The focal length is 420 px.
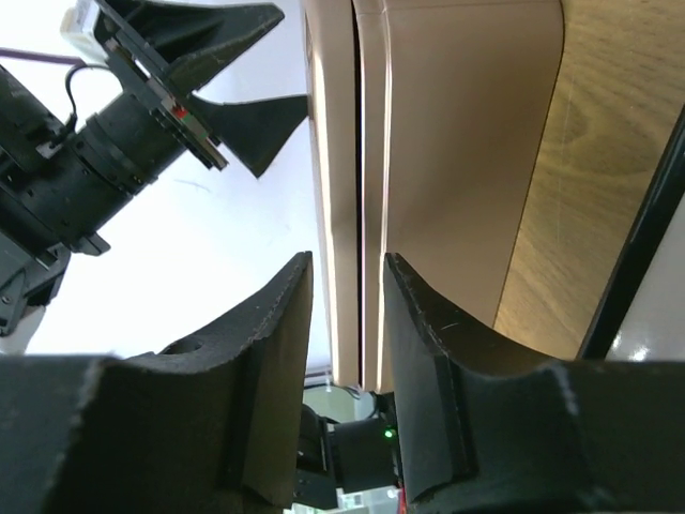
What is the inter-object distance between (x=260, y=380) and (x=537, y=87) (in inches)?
5.47

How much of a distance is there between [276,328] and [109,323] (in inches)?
26.92

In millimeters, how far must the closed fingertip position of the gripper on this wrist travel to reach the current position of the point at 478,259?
74

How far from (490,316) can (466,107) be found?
10.6 cm

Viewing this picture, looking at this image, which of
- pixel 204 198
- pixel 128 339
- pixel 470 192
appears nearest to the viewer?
pixel 470 192

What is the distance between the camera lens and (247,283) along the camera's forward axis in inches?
25.42

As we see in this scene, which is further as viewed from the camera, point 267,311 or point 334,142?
point 334,142

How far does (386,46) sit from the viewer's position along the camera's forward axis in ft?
0.446

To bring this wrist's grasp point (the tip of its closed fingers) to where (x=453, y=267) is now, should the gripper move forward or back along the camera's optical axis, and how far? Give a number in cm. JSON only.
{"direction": "forward", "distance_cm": 4.1}

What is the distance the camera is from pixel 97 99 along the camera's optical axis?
1.606 ft

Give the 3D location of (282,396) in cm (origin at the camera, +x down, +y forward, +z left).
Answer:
(2.9, 8.8, 1.4)

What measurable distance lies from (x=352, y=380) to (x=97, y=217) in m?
0.227

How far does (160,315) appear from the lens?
66.0 cm

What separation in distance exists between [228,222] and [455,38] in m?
0.495

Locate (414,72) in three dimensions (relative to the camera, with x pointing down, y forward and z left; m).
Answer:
(-0.063, 0.141, -0.023)

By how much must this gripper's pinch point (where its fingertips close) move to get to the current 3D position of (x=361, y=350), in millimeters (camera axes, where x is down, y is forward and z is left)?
(30, 68, -8)

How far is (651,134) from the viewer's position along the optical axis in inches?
4.33

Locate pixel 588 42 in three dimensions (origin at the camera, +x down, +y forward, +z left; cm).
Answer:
(-6.8, 12.9, -7.5)

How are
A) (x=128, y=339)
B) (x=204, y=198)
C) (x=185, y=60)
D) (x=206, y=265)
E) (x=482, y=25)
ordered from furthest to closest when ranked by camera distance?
(x=128, y=339)
(x=206, y=265)
(x=204, y=198)
(x=185, y=60)
(x=482, y=25)

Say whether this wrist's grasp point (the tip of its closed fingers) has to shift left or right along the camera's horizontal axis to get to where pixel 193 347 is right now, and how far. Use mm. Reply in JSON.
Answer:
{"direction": "left", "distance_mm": 28}

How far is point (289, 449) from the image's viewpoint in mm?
99

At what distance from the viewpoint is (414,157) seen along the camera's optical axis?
0.518ft

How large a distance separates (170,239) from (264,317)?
1.800ft

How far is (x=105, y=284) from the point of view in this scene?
62.4cm

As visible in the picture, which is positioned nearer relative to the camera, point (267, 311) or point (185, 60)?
point (267, 311)

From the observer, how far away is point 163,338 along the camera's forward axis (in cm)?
69.0

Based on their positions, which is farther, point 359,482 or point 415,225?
point 359,482
